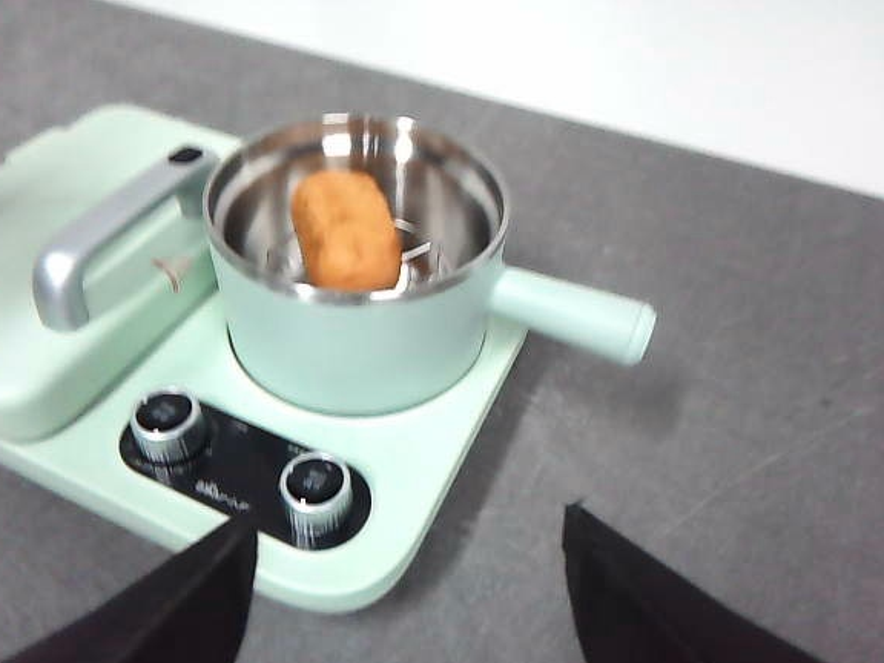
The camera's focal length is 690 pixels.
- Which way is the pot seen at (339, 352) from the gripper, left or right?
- left
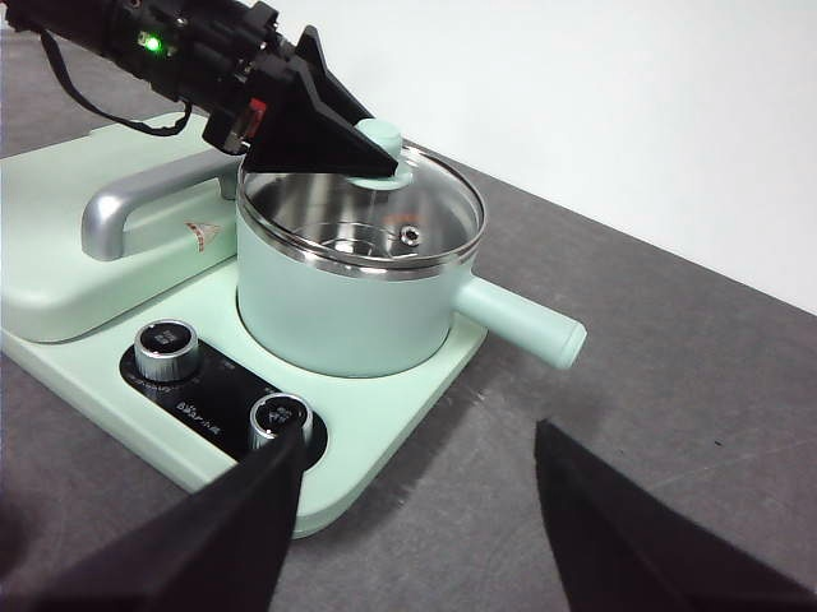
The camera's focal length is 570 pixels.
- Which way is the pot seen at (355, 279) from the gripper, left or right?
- left
